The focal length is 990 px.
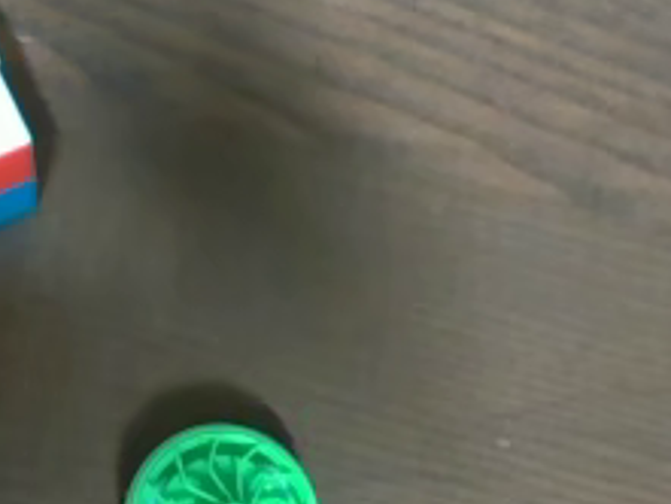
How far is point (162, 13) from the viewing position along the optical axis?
0.32 meters

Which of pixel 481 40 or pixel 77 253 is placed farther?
pixel 481 40

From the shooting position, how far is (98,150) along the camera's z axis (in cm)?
29.9

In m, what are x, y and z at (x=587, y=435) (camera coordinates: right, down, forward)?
(0.074, 0.056, 0.319)

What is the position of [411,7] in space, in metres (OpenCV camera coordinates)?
(0.024, -0.083, 0.349)

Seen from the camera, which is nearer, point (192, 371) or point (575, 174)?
point (192, 371)

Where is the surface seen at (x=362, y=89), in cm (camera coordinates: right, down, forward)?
(0.7, -5.3, 33.4)

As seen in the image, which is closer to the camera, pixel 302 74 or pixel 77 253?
pixel 77 253

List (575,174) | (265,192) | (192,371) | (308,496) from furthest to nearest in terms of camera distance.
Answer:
1. (575,174)
2. (265,192)
3. (192,371)
4. (308,496)

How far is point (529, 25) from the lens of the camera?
0.36 meters

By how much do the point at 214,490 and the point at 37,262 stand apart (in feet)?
0.28

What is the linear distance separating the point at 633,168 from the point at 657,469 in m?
0.10

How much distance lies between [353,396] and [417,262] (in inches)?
1.90

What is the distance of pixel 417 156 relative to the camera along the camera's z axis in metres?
0.33

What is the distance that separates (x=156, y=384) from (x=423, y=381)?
0.08 meters

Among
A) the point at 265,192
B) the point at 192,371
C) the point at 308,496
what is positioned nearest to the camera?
the point at 308,496

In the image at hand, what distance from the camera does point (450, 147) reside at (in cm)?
33.7

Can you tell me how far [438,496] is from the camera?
299mm

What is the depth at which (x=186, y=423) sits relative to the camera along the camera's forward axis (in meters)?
0.28

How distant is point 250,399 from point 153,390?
2.9 cm

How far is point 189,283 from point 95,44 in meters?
0.09

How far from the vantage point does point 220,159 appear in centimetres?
31.1

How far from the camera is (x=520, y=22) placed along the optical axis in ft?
1.18
